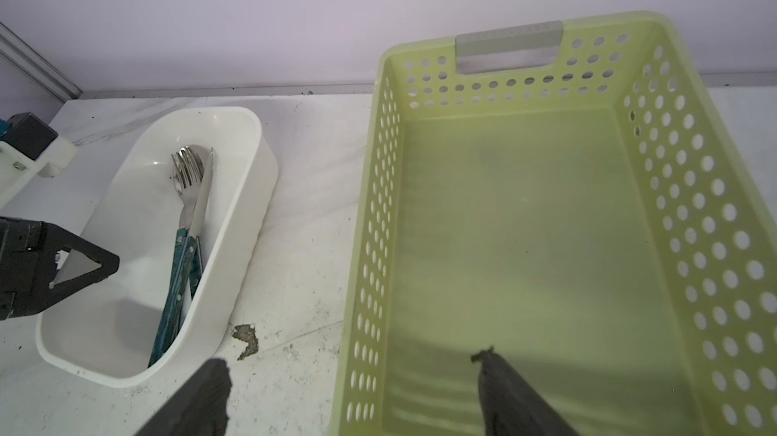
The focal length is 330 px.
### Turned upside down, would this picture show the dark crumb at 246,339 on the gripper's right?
yes

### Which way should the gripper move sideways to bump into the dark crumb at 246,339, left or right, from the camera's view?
left

